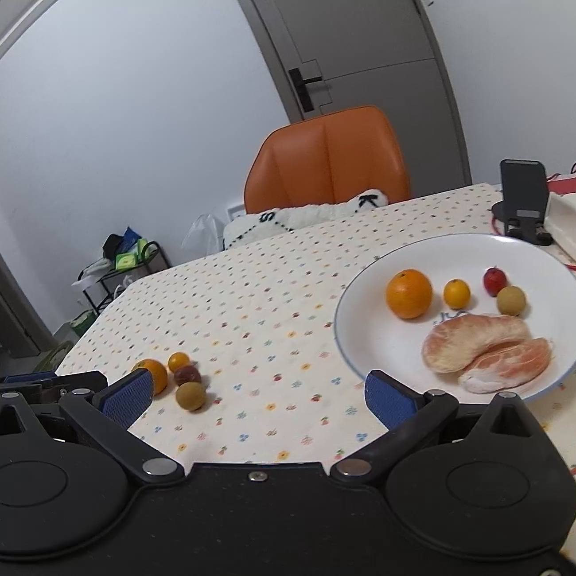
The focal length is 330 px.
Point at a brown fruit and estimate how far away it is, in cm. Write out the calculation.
Position in the image: (190, 395)
Edges: (185, 382), (196, 409)
Apparent size = sqrt((196 - 185)**2 + (409 - 382)**2) = 29 px
Real size ~ 2.5 cm
Depth = focal length * real size / apparent size = 330 * 2.5 / 29 = 28.4 cm
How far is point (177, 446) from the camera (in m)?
0.245
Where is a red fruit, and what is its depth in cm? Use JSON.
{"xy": [495, 281], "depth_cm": 22.8}
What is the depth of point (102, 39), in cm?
133.1
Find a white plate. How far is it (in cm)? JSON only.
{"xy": [372, 339], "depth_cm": 25.0}
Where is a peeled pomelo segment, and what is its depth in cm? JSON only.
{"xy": [510, 367], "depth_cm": 15.4}
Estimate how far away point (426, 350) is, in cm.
19.8
